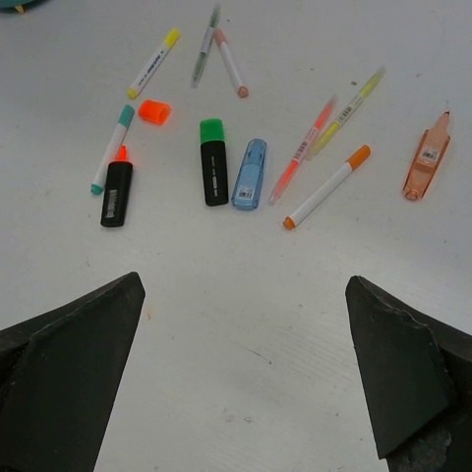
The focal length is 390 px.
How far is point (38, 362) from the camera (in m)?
0.080
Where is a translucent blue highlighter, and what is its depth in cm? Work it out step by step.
Position in the image: (247, 189)
Edge pixels: (239, 172), (263, 177)
Apparent size = sqrt((263 - 239)^2 + (177 - 172)^2) = 25 px
Actual size ≈ 2.5 cm
Depth = focal length * actual size / apparent size = 390 * 2.5 / 25 = 39.0 cm
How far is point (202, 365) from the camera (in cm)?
33.4
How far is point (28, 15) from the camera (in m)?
0.588
